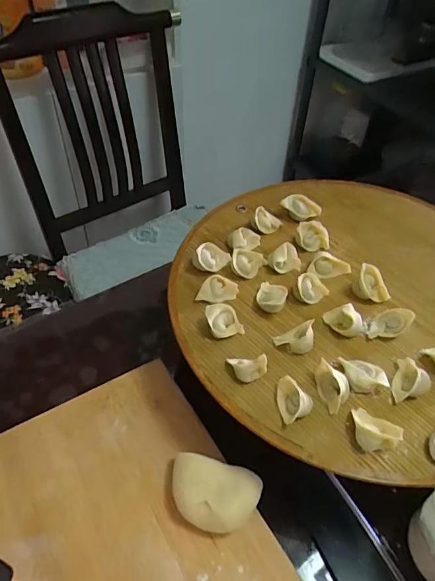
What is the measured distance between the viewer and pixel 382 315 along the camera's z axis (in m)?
0.49

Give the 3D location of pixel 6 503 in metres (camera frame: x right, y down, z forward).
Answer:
(-0.221, 0.222, 0.453)

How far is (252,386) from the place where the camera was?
0.44 m

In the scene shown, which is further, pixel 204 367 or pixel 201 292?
pixel 201 292

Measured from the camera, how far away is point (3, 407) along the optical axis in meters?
0.56

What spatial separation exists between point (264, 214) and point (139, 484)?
14.70 inches

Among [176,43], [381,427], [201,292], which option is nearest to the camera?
[381,427]

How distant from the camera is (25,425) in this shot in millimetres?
514

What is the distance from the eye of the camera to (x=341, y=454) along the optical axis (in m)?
0.40

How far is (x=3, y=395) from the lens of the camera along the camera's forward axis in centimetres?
55.8

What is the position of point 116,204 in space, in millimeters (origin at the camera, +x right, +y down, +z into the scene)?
(-288, -243, 1232)

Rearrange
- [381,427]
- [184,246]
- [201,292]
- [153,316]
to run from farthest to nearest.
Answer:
[153,316] > [184,246] > [201,292] > [381,427]

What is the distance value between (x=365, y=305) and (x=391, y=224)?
171 millimetres

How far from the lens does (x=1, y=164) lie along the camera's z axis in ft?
3.48

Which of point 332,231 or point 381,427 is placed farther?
point 332,231

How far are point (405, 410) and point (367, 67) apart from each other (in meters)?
1.38

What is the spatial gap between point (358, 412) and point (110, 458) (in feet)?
0.91

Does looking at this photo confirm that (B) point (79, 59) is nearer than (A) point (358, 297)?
No

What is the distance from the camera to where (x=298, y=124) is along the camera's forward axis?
168.6 centimetres

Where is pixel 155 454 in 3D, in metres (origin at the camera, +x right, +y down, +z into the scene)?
(-0.071, 0.187, 0.496)

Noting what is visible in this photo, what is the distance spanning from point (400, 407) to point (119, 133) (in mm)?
1227

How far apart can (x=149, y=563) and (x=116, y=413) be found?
0.17 metres

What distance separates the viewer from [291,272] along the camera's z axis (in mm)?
556
